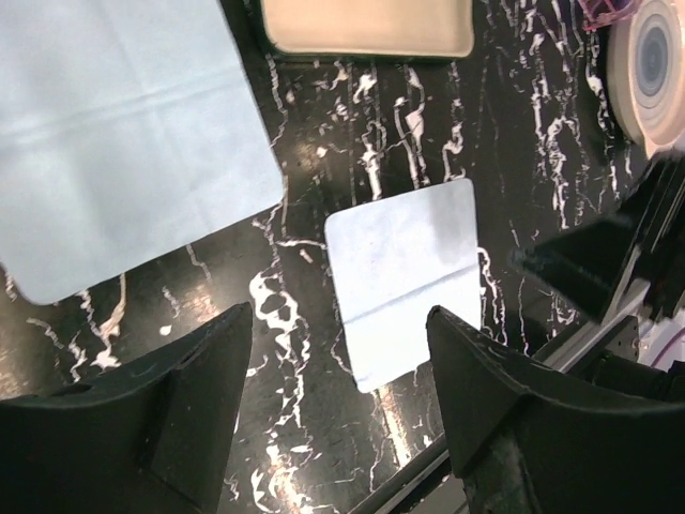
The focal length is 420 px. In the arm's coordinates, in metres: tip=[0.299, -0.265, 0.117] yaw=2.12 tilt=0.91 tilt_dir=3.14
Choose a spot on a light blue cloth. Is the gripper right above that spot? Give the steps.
Light blue cloth: at (402, 252)
Spot straight below the gripper: (235, 273)
Gap right in the picture ≈ 0.125 m
Gap up in the picture ≈ 0.007 m
Picture right, in the arm's axes = (cos(yaw), sin(yaw)) = (cos(2.12), sin(2.12)) = (-0.522, 0.853)
Picture up, in the arm's axes = (-sin(yaw), cos(yaw)) = (-0.853, -0.522)
Move = gap right × picture right + gap up × picture up = 0.125 × (-0.522, 0.853) + 0.007 × (-0.853, -0.522) = (-0.071, 0.103) m
Goal = tip + move = (0.299, -0.265) + (-0.071, 0.103) = (0.228, -0.162) m
Length of the move = √((-0.071)² + 0.103²) = 0.125 m
Lined up (within 0.02 m)? 0.125 ≥ 0.02, so no
